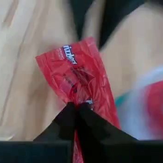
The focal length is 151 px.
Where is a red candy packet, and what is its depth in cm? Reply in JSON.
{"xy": [73, 76], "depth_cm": 11.4}
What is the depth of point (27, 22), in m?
0.268
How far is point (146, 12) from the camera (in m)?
0.358
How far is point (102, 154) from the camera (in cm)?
5.7
